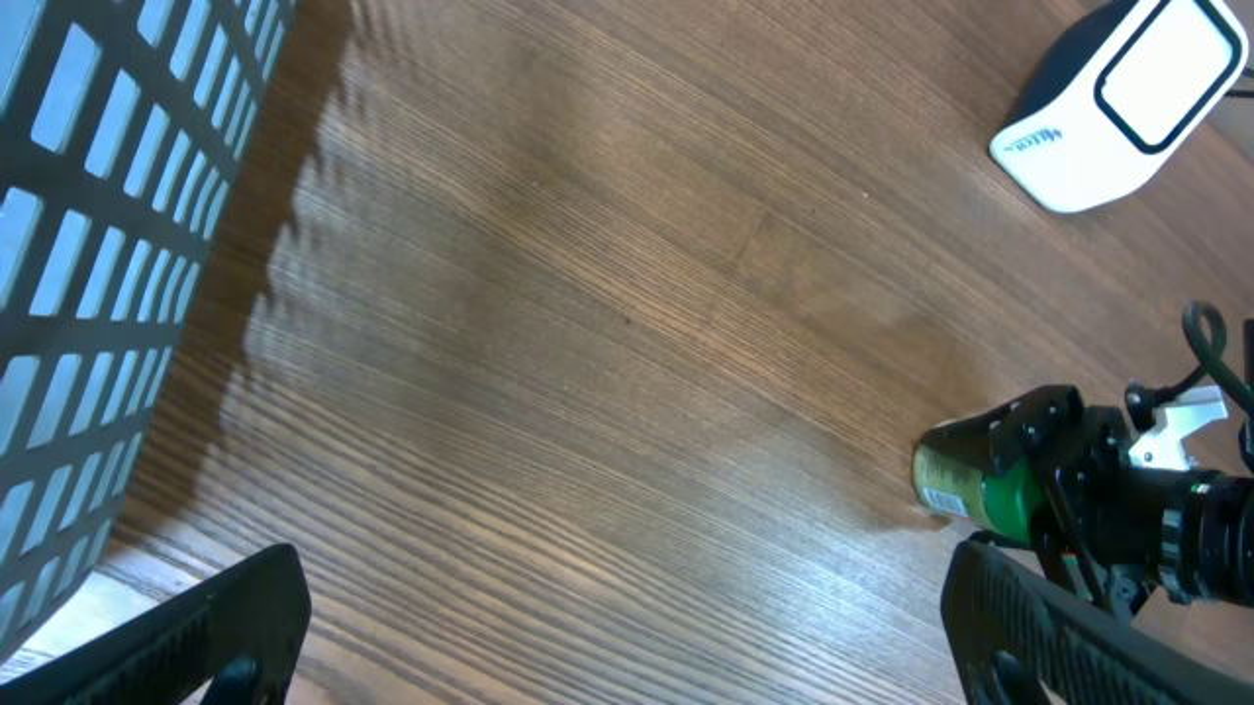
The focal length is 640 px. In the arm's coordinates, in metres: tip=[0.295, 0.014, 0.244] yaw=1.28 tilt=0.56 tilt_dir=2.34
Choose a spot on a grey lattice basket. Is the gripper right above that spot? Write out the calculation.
Grey lattice basket: pixel (132, 75)
Where the gripper would land: (485, 427)
Gap right in the picture ~ -0.101 m
Gap up in the picture ~ 0.104 m
Picture right, in the arm's axes = (cos(yaw), sin(yaw)) = (cos(1.28), sin(1.28)) = (0.287, 0.958)
Picture up, in the arm's axes = (-sin(yaw), cos(yaw)) = (-0.958, 0.287)
Move = gap right * picture right + gap up * picture up = -0.101 * (0.287, 0.958) + 0.104 * (-0.958, 0.287) = (-0.129, -0.067) m
New position = tip + move = (0.295, 0.014) + (-0.129, -0.067) = (0.166, -0.053) m
Length of the move = sqrt((-0.129)**2 + (-0.067)**2) = 0.145 m
Lined up (within 0.02 m)? 0.145 >= 0.02, so no
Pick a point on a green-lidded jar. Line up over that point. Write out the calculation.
Green-lidded jar: pixel (990, 500)
Where the gripper would land: (485, 427)
Gap right in the picture ~ 0.272 m
Gap up in the picture ~ -0.040 m
Picture right, in the arm's axes = (cos(yaw), sin(yaw)) = (cos(1.28), sin(1.28)) = (0.287, 0.958)
Picture up, in the arm's axes = (-sin(yaw), cos(yaw)) = (-0.958, 0.287)
Move = gap right * picture right + gap up * picture up = 0.272 * (0.287, 0.958) + (-0.040) * (-0.958, 0.287) = (0.116, 0.249) m
New position = tip + move = (0.295, 0.014) + (0.116, 0.249) = (0.411, 0.263) m
Length of the move = sqrt(0.116**2 + 0.249**2) = 0.275 m
Lined up already (within 0.02 m)? 0.275 >= 0.02, so no
